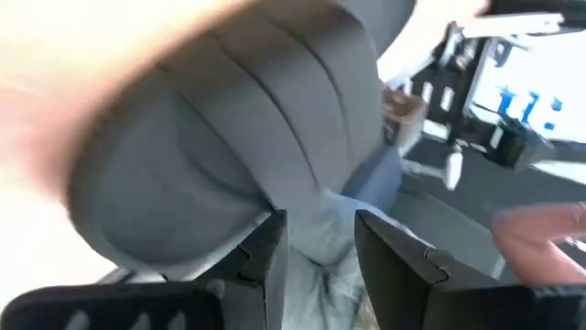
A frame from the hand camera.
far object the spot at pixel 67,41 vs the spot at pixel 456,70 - the spot at pixel 456,70
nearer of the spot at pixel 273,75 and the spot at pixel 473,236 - the spot at pixel 273,75
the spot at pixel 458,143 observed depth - 68 centimeters
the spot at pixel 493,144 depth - 63 centimeters
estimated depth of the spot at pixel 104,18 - 10 centimeters
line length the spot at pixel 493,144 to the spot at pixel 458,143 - 7 centimeters
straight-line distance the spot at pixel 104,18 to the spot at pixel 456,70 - 65 centimeters
